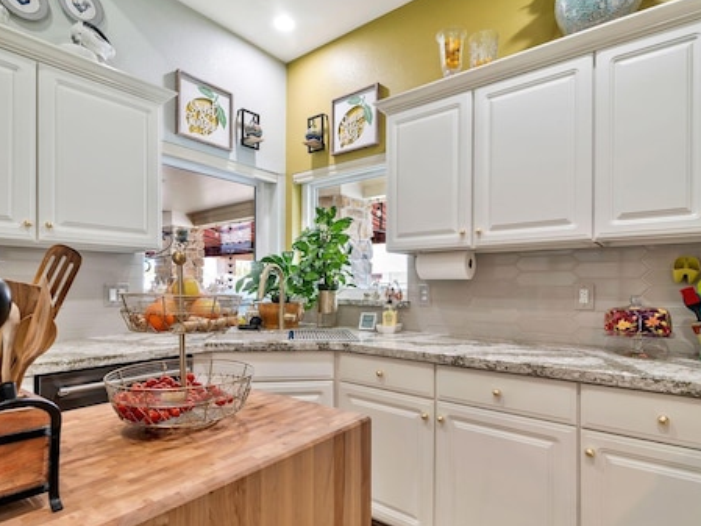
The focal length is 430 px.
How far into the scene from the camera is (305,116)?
3.39m

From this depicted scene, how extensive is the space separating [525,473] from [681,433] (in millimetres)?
552

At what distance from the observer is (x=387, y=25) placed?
9.73 ft

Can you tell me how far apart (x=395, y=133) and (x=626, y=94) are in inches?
44.1

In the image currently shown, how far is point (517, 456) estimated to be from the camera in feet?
5.33

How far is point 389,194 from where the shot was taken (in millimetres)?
2494

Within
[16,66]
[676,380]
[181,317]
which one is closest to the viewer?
[181,317]

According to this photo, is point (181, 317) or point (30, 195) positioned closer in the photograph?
point (181, 317)

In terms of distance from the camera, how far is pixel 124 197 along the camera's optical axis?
2.24m

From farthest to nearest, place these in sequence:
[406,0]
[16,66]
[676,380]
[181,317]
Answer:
[406,0], [16,66], [676,380], [181,317]

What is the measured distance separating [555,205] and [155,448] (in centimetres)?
183

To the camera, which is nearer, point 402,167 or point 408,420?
point 408,420

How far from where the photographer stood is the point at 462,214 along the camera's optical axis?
2186 millimetres

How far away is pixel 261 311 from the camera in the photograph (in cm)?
287

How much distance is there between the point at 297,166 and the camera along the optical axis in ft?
11.2

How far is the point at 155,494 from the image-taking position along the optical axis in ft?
1.93

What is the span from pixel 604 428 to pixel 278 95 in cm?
312

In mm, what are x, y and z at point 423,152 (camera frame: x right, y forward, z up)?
(399, 2349, 592)

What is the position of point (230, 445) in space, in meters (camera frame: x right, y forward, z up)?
(-0.22, 0.77, -0.34)

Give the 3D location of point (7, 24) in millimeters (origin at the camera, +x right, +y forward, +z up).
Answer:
(-1570, 2043, 1083)

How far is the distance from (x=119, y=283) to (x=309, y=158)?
1618 mm

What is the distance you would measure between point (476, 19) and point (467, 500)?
8.43ft

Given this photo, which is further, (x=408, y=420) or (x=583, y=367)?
(x=408, y=420)
